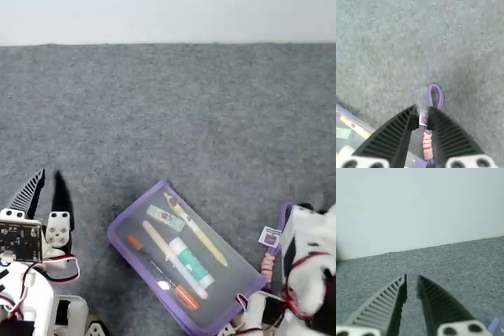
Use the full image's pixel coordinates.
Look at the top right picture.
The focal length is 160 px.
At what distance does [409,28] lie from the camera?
0.369 metres

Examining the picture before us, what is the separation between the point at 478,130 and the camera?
277 mm

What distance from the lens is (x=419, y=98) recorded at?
1.005 feet

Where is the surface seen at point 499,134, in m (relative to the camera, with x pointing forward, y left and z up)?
(0.272, -0.142, -0.090)

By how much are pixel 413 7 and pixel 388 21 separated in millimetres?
72

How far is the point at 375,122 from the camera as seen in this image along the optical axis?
296 mm

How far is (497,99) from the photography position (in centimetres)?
29.4

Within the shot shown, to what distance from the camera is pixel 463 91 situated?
0.304m

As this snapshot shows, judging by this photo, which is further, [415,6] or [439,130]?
[415,6]

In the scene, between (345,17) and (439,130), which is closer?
(439,130)

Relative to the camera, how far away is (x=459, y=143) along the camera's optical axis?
0.088 metres

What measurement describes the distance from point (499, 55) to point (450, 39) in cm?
11.1

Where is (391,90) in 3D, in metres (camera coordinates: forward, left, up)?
(0.316, 0.055, -0.013)

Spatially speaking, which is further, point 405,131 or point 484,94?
point 484,94

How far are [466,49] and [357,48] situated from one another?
23.9 cm

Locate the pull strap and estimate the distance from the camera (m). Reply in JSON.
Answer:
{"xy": [435, 95], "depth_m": 0.307}

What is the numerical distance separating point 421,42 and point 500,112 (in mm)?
218

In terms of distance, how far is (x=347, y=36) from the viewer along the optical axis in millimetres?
373
